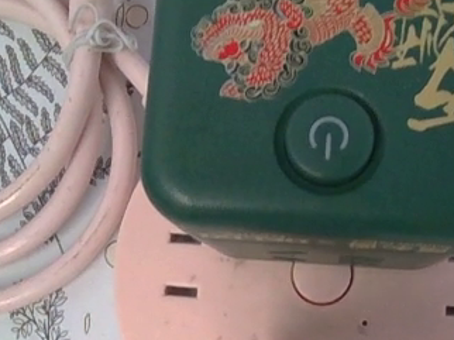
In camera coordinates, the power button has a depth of 8.5 centimetres.
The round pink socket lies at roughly 14.1 centimetres from the camera.
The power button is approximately 1.3 centimetres in width.
